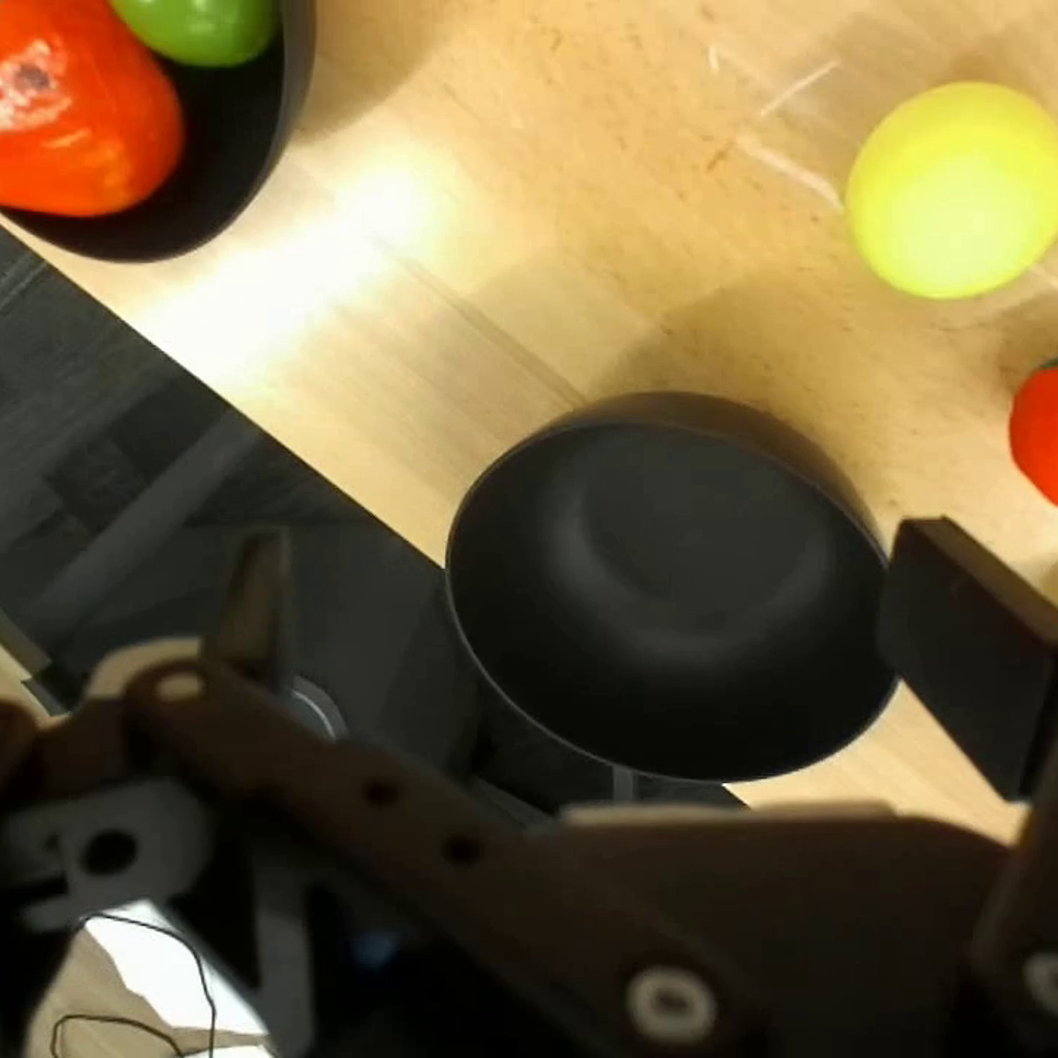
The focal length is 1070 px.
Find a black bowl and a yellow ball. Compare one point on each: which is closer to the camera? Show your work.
Black bowl: pixel (238, 100), depth ≈ 38.9 cm
Yellow ball: pixel (957, 196), depth ≈ 29.9 cm
Depths: 29.9 < 38.9
Closer: yellow ball
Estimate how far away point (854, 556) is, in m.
0.41
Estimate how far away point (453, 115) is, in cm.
39.2
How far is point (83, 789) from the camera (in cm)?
10.4
